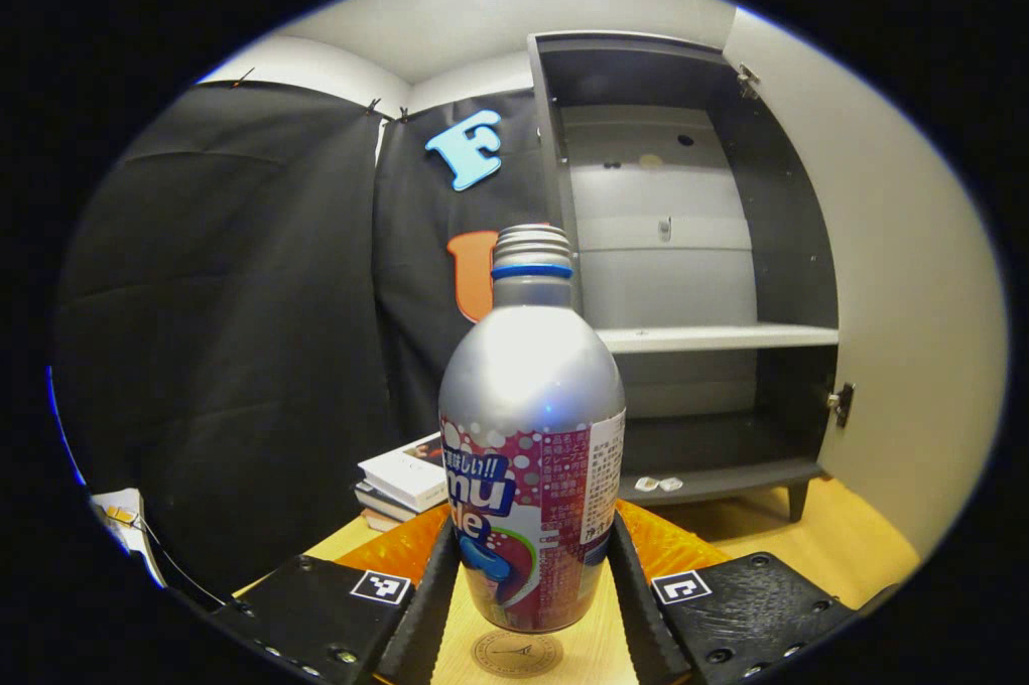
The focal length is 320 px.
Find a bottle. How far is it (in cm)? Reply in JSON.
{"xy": [530, 438], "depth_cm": 7.8}
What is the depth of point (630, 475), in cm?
37.5
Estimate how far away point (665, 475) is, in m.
0.363
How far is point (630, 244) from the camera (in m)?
0.549
